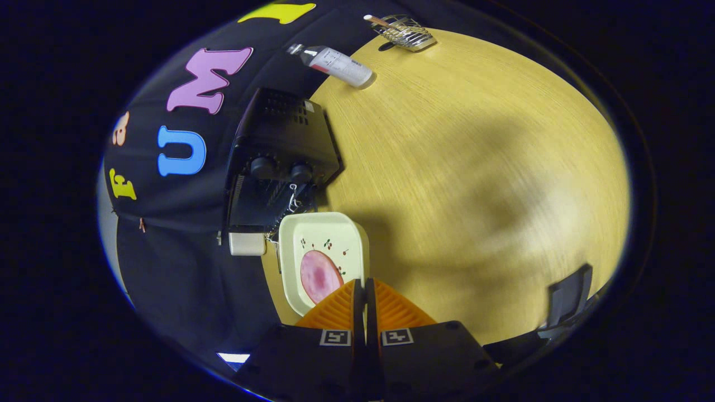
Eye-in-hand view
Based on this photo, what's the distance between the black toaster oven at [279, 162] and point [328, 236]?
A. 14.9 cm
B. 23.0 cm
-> A
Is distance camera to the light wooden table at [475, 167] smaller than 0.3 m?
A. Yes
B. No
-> A
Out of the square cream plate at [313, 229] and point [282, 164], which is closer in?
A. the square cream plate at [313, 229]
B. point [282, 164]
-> A
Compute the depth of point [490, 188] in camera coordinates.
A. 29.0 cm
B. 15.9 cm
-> B
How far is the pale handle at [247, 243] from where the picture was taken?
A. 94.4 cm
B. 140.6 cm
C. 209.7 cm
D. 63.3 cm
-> D
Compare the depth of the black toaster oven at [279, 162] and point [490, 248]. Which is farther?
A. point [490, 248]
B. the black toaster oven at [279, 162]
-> B
